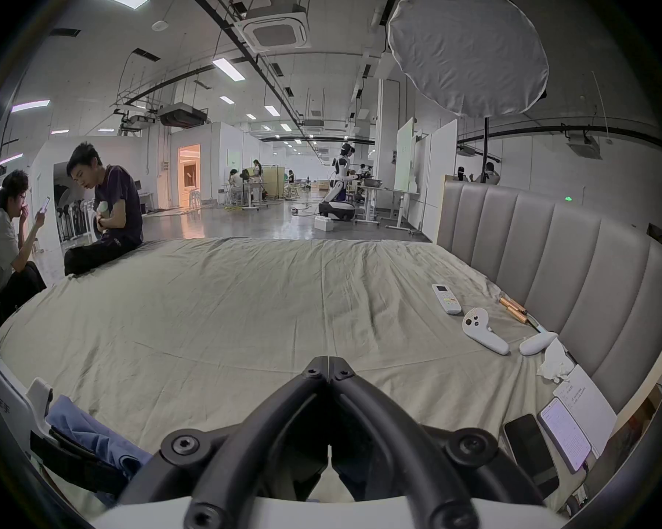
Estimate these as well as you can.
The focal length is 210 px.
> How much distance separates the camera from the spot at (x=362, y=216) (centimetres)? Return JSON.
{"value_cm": 446.6}
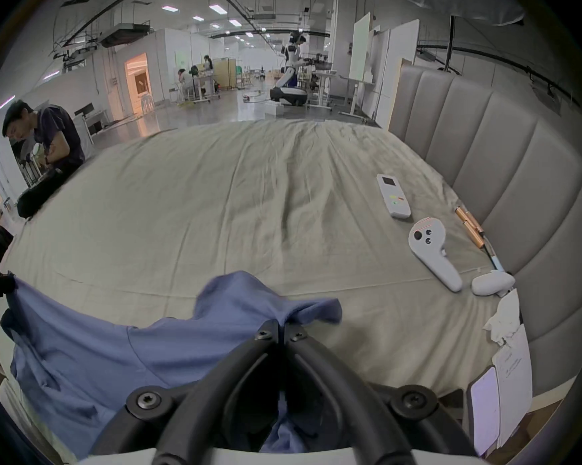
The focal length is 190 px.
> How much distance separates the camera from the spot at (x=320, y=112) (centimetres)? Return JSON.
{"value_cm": 292.9}
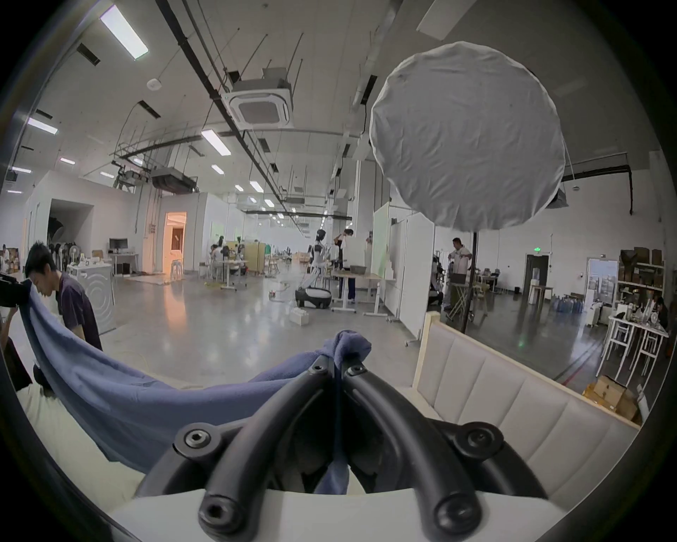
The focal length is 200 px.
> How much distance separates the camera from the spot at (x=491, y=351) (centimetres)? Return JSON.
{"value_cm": 49.3}
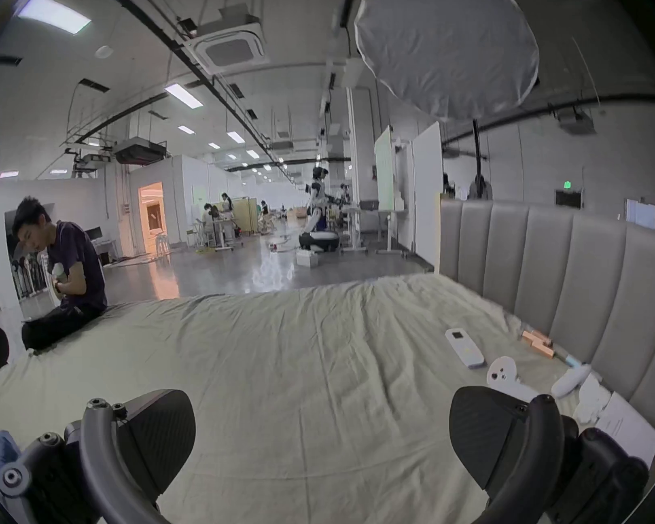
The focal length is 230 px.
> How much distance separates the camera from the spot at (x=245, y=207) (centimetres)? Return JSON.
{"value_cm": 650.3}
